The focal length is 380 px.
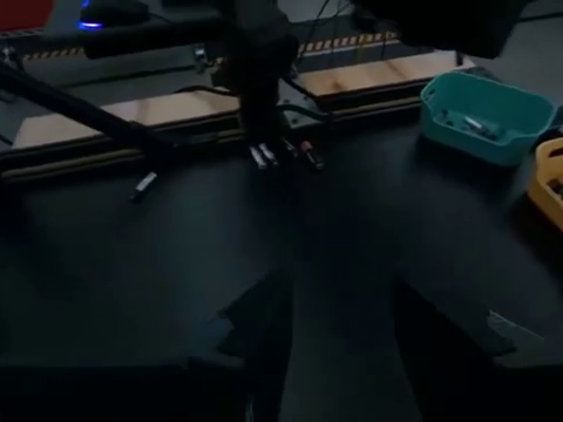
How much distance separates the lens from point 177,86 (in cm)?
230.4

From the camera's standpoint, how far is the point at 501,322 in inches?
2.65

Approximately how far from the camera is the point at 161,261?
15.94 inches

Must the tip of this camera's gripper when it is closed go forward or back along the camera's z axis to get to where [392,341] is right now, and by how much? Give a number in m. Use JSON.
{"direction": "forward", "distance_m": 0.219}

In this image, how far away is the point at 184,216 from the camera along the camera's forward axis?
0.448 metres

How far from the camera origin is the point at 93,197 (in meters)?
0.481

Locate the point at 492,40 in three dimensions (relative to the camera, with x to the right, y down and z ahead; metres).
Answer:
(0.182, -0.148, 0.317)

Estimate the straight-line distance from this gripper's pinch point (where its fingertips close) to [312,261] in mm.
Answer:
285

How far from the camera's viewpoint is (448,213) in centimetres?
42.4

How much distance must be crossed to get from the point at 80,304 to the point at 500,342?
397mm

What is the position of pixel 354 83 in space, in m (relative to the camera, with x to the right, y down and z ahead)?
(0.125, -0.215, 0.636)

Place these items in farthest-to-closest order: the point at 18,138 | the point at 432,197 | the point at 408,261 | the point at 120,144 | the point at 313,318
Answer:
the point at 18,138 > the point at 120,144 > the point at 432,197 > the point at 408,261 > the point at 313,318

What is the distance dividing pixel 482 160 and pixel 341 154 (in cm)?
18.1

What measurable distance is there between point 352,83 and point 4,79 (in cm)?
47.4

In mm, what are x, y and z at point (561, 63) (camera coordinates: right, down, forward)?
(1789, -942, 2311)

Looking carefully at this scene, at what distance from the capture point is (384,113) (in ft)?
1.803

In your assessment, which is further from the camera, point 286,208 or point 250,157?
point 250,157

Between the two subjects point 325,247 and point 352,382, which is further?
point 325,247

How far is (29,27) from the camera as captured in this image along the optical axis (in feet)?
6.923

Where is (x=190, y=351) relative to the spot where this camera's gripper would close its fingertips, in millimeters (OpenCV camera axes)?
(-31, 4, -47)

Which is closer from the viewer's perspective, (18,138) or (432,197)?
(432,197)

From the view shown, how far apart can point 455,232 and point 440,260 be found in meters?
0.045

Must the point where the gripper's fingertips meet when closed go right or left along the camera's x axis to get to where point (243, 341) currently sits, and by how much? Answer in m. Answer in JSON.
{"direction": "left", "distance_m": 0.023}

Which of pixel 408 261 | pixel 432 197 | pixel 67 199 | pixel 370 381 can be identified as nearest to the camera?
pixel 370 381

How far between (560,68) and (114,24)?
2.642 metres

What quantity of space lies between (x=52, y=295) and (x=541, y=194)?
0.521 meters

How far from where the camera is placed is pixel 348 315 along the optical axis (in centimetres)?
34.7
